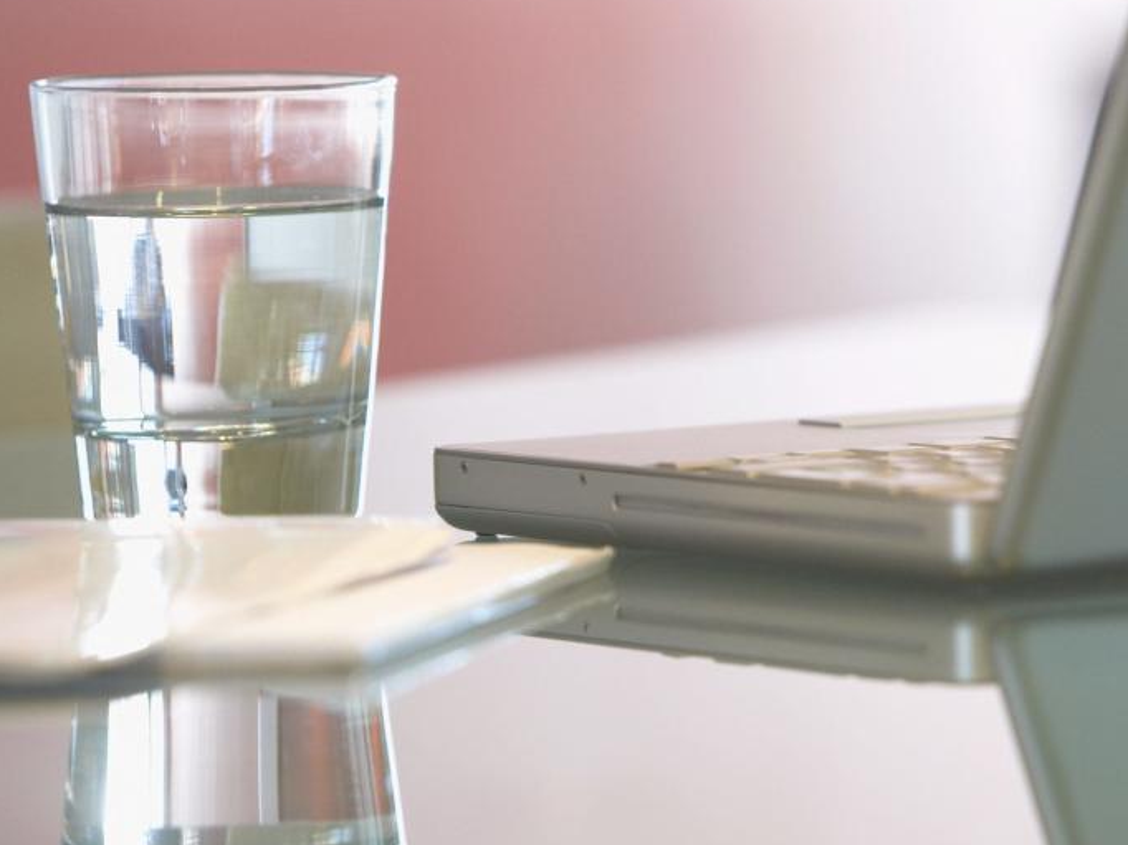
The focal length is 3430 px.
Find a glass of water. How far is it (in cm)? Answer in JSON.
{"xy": [219, 285], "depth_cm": 87.8}
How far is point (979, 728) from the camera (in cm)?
73.3
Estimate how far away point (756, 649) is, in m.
0.80
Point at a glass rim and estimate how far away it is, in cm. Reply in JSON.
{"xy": [214, 83], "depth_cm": 88.1}
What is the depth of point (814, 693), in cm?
76.9
